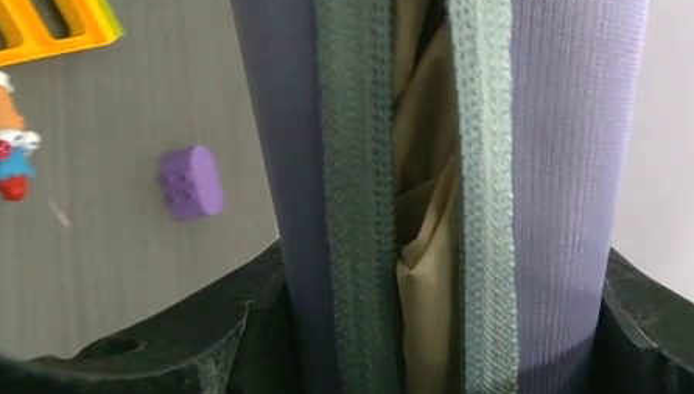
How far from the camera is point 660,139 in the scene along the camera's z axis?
69.3 centimetres

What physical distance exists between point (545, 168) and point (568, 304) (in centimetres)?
1.9

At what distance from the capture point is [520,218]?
0.07 m

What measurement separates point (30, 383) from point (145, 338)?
3.3 centimetres

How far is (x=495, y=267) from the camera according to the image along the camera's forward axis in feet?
0.24

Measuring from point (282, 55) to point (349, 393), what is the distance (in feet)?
0.14

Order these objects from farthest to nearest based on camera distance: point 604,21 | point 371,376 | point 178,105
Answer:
point 178,105 → point 371,376 → point 604,21

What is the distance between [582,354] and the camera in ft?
0.27

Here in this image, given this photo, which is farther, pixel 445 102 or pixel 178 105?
pixel 178 105

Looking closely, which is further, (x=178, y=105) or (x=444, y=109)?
(x=178, y=105)

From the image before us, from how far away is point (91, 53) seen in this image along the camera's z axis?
1.836ft

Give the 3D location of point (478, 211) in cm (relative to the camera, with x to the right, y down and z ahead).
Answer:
(1.4, 0.1, 7.1)

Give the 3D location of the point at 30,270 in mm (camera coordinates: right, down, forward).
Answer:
(-199, 45, 476)

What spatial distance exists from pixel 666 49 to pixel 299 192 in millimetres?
717

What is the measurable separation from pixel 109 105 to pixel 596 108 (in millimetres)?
550

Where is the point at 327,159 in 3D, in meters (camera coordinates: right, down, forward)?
(-0.002, -0.004, 0.075)

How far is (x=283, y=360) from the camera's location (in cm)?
9.5

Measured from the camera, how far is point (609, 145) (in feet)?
0.23

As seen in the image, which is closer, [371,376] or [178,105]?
[371,376]

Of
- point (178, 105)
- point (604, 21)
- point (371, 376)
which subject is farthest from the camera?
point (178, 105)

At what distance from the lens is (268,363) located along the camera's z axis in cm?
8.9

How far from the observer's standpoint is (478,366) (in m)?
0.08

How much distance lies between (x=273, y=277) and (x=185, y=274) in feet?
1.78
